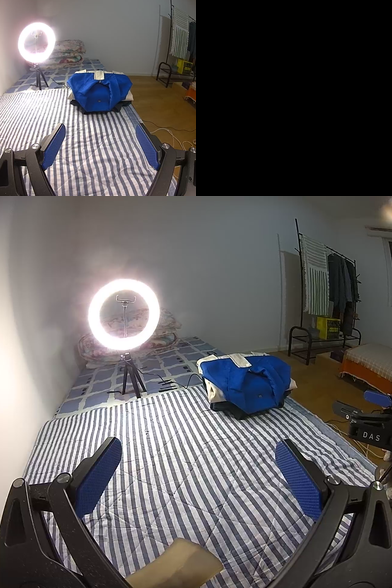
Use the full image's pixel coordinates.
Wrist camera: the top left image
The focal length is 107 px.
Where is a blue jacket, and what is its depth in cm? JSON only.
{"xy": [101, 93], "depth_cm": 45.6}
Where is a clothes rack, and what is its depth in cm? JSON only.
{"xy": [181, 74], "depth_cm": 180.7}
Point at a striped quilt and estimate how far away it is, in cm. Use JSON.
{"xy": [37, 119], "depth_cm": 42.2}
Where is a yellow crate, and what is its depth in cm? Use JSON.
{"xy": [184, 66], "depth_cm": 176.5}
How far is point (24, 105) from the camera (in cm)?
49.9
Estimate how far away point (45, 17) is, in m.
1.343
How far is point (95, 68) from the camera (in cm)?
117.9
